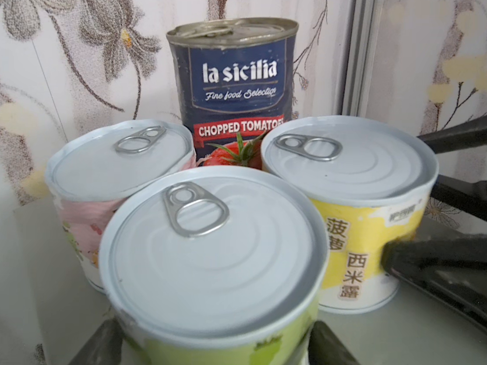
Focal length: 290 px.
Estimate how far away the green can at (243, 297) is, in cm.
7.9
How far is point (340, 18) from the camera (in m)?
0.610
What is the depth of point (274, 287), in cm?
8.1
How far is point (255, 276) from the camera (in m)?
0.084
